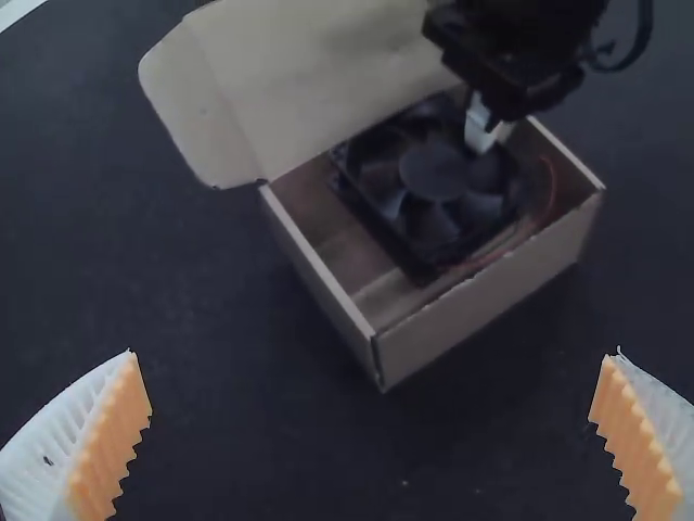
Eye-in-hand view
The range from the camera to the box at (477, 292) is thirty-four centimetres.
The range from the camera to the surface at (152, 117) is fifty-four centimetres.
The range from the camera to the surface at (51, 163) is fifty-two centimetres.
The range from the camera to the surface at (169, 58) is thirty centimetres.
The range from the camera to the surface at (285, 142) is thirty-six centimetres.
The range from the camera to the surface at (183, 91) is thirty centimetres.
